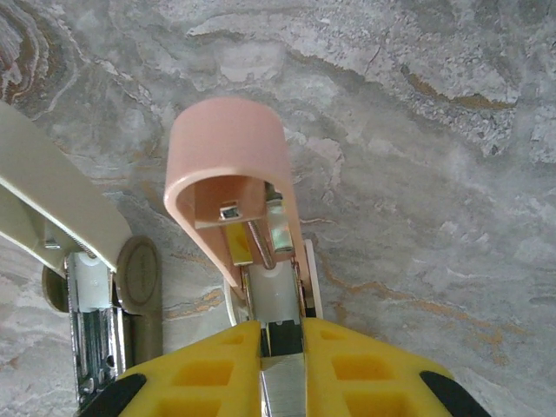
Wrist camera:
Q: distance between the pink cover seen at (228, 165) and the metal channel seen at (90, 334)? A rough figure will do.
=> 9 cm
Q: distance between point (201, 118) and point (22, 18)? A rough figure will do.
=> 13 cm
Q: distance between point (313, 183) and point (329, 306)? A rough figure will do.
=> 4 cm
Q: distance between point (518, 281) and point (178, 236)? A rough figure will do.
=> 12 cm
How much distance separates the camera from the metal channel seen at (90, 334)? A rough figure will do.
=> 11 cm
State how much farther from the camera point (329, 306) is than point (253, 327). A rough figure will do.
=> 3 cm
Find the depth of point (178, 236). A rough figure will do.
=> 13 cm
